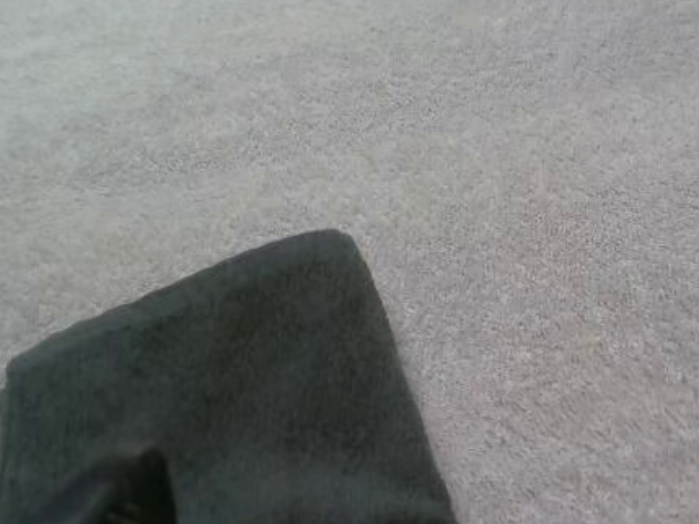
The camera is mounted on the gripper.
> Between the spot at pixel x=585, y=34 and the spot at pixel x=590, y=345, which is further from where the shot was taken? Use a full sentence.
Between the spot at pixel x=590, y=345 and the spot at pixel x=585, y=34, the object deeper in the scene is the spot at pixel x=585, y=34.
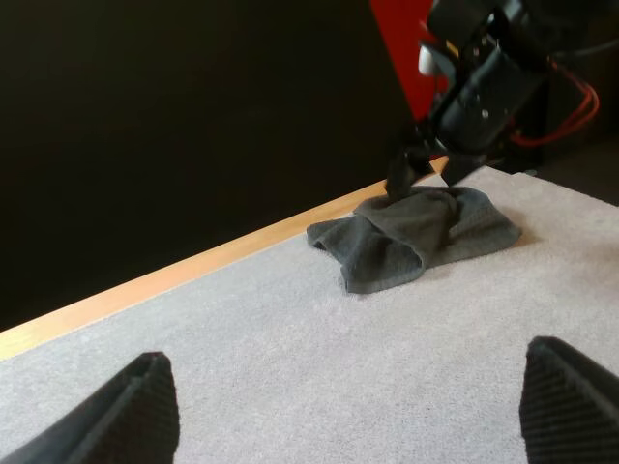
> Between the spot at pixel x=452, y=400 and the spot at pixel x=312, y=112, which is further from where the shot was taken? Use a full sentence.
Between the spot at pixel x=312, y=112 and the spot at pixel x=452, y=400, the object deeper in the scene is the spot at pixel x=312, y=112.
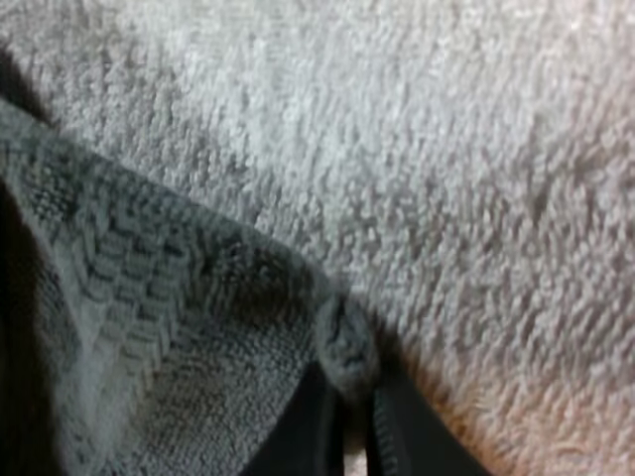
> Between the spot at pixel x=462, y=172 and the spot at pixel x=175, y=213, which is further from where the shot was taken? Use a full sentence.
Between the spot at pixel x=175, y=213 and the spot at pixel x=462, y=172, the object deeper in the scene is the spot at pixel x=175, y=213.
